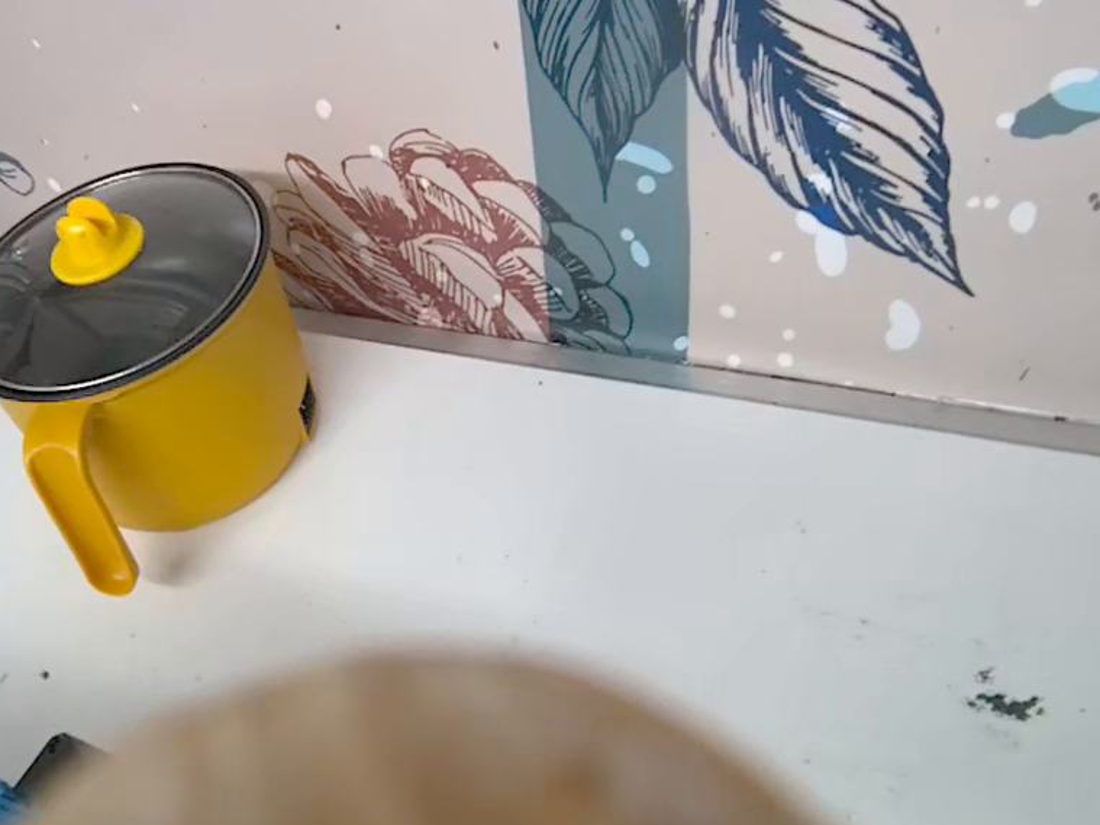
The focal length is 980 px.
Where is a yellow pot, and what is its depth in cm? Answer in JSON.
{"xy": [118, 325], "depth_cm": 47.4}
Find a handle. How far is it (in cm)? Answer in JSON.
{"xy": [60, 476], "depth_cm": 45.8}
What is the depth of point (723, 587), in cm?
47.4
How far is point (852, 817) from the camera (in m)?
0.401
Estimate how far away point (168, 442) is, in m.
0.497
